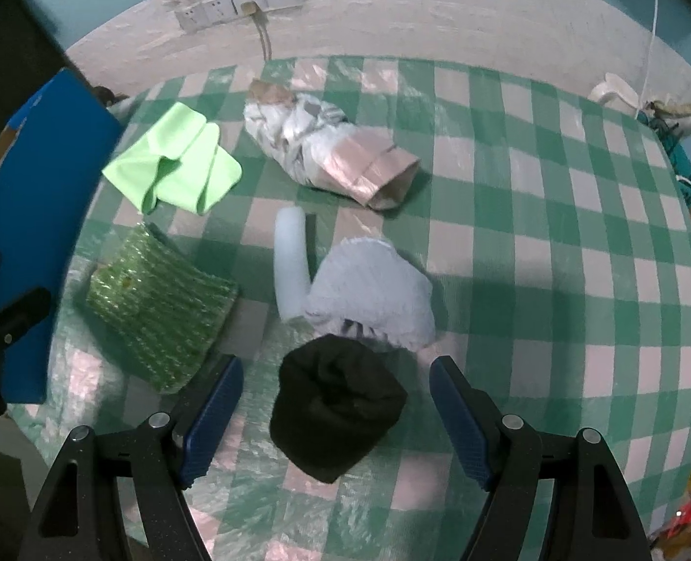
Measured from the camera, the point at (274, 308) is 176 millimetres away.
Measured from the camera, the point at (338, 529) is 122 millimetres away.
Measured from the camera, the point at (277, 381) is 163 millimetres away.
